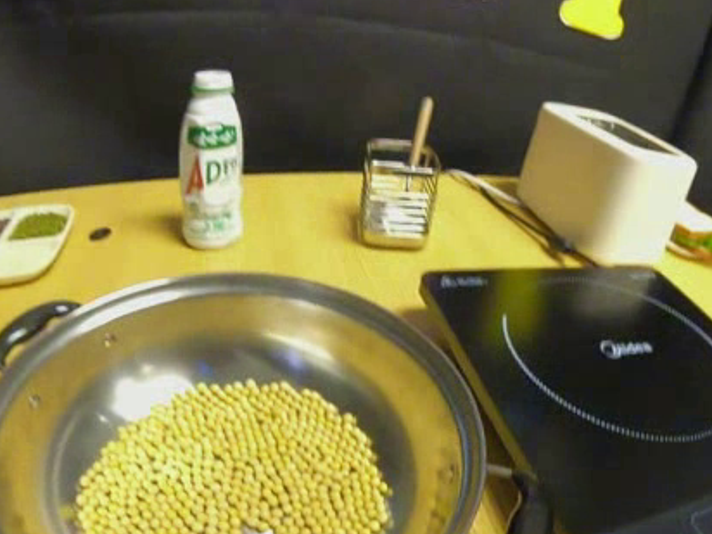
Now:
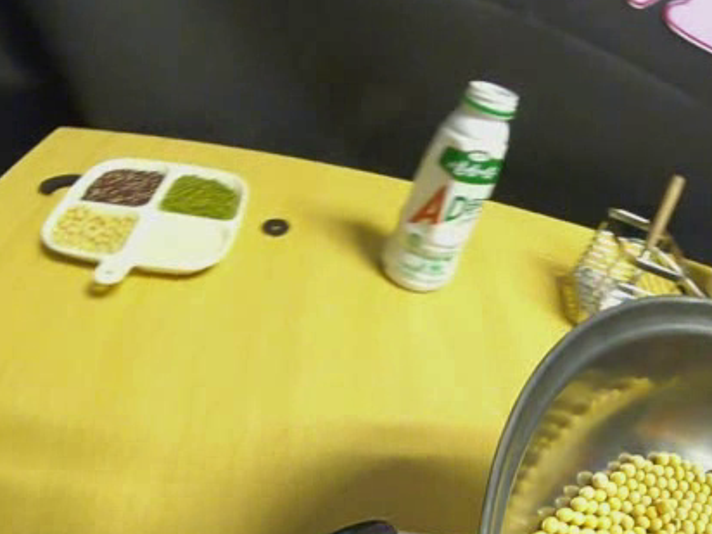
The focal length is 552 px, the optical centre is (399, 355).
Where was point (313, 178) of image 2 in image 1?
[133, 194]
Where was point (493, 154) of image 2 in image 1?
[226, 122]
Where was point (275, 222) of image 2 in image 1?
[100, 230]
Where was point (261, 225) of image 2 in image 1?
[88, 234]
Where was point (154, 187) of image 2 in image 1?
[3, 228]
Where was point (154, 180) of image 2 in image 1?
[4, 224]
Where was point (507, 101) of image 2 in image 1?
[224, 79]
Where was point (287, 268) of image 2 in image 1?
[106, 257]
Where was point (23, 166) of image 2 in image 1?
out of view
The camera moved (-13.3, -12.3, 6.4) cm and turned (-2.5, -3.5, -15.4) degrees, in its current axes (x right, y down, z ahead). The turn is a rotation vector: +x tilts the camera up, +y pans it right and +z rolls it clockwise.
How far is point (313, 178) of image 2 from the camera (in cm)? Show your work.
Match in image 1: (133, 194)
Lens distortion: too large to triangulate
Depth ≈ 57.6 cm
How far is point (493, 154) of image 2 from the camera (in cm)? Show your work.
Match in image 1: (226, 122)
Lens distortion: too large to triangulate
Depth ≈ 38.7 cm
